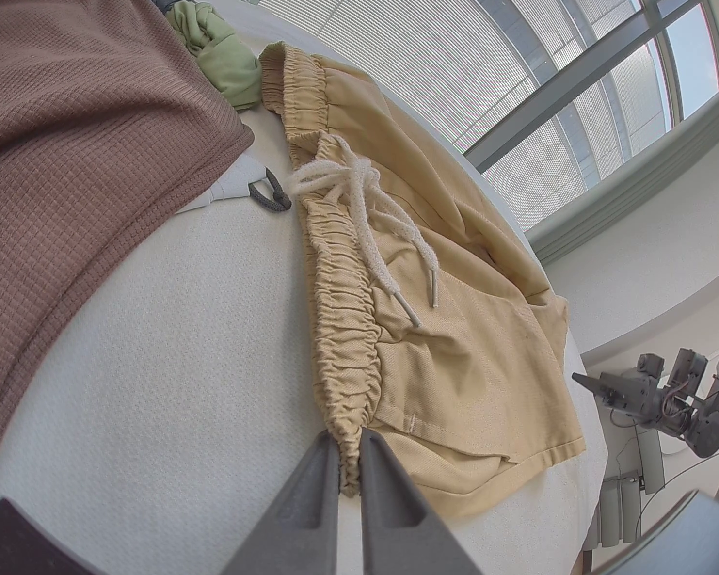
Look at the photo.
the spot at (500,182) depth (from camera): 136 centimetres
dist the spot at (214,362) to the spot at (275,287): 4 centimetres
distance camera to the spot at (316,201): 13 centimetres
closer: the spot at (275,287) or the spot at (420,168): the spot at (275,287)
range to the spot at (214,362): 7 centimetres
farther one between the spot at (282,117) and the spot at (501,453): the spot at (282,117)
